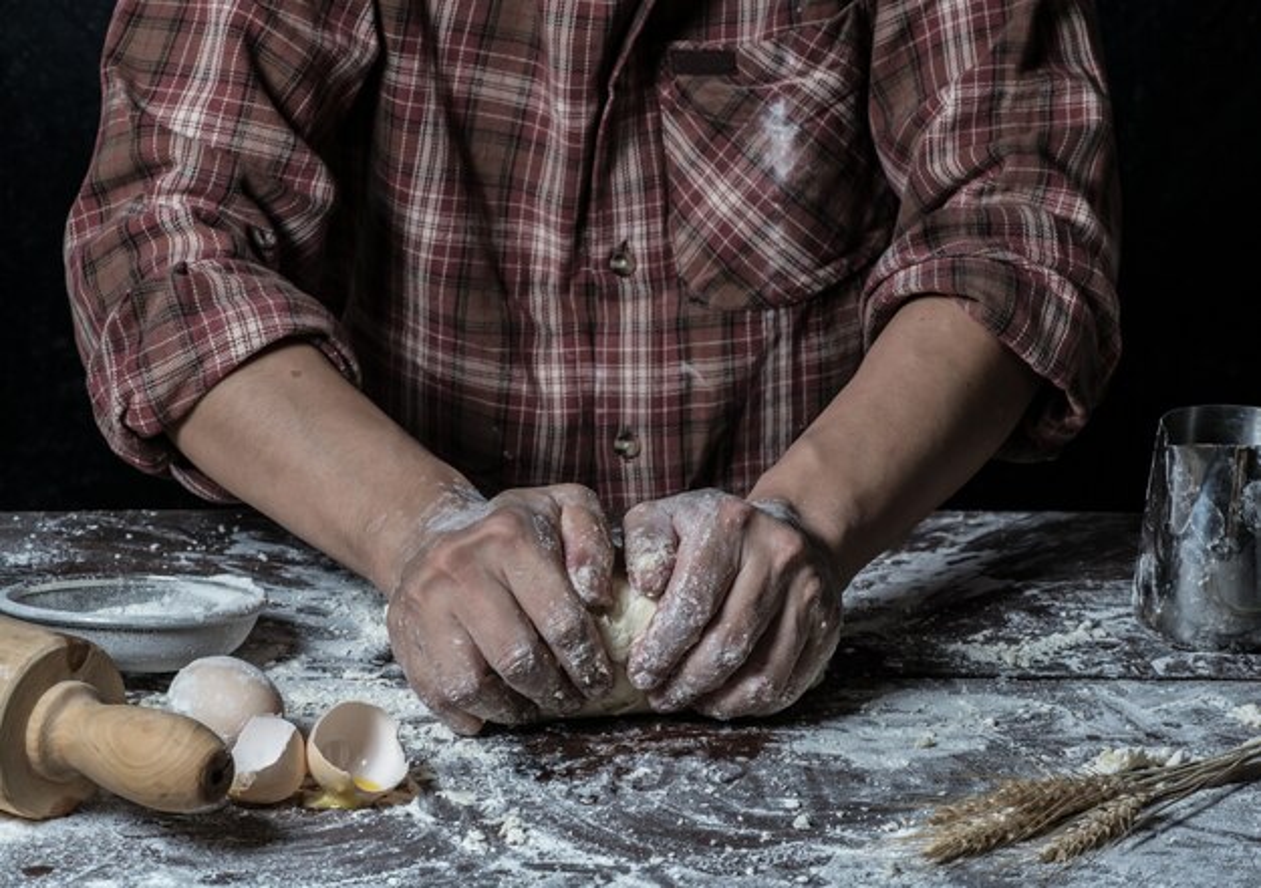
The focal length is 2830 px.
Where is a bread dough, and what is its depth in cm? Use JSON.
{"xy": [619, 649], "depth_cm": 140.2}
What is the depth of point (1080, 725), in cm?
141.8
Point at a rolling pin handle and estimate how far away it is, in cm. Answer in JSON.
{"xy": [127, 750], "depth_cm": 123.9}
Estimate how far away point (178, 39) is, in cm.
164.7
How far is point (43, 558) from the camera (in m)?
1.68
